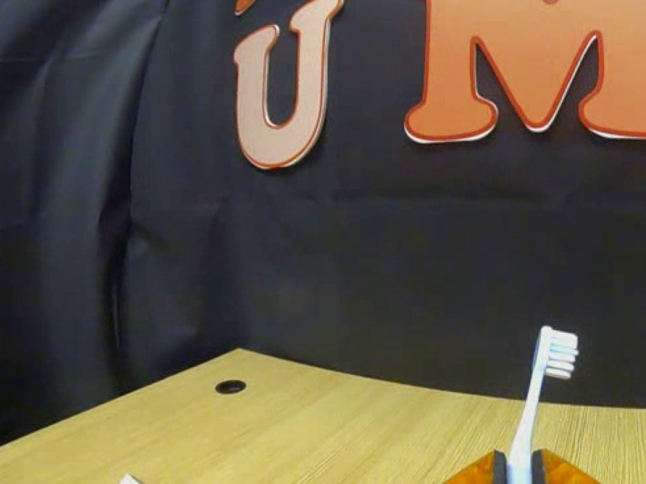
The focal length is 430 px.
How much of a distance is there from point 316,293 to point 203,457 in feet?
1.100

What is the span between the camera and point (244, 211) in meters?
0.757

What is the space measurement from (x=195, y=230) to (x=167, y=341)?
9.86 inches

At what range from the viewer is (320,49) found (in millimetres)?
560

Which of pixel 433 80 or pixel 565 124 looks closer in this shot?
pixel 565 124

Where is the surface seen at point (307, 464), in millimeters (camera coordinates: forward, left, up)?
(392, 41, -257)

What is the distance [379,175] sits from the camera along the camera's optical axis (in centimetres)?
52.8

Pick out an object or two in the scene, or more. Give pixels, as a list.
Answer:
- toothbrush (522, 447)

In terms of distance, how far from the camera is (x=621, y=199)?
1.085 feet

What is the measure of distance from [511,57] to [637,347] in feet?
1.299

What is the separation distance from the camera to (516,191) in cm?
40.8

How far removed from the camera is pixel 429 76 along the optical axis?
1.466ft

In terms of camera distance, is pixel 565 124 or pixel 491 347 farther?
pixel 491 347

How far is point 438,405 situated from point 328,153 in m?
0.409

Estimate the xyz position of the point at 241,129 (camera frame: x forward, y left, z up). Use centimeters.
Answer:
(72.7, 16.2, 22.0)

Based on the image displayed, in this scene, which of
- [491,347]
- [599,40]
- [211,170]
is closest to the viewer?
[599,40]

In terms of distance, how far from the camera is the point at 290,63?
61.3cm

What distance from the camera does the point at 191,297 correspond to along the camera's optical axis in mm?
838
